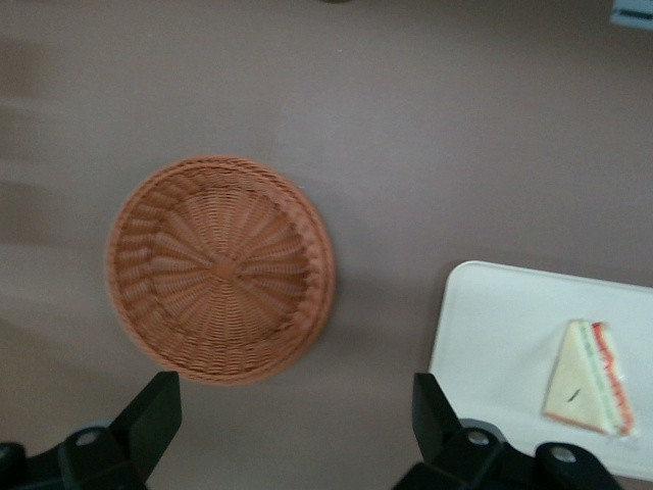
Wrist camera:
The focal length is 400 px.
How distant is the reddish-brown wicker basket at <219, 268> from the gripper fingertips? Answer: 395 millimetres
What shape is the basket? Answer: round
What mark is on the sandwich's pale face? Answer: a short dark line
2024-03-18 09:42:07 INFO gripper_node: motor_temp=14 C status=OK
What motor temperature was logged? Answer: 14 C
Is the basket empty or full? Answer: empty
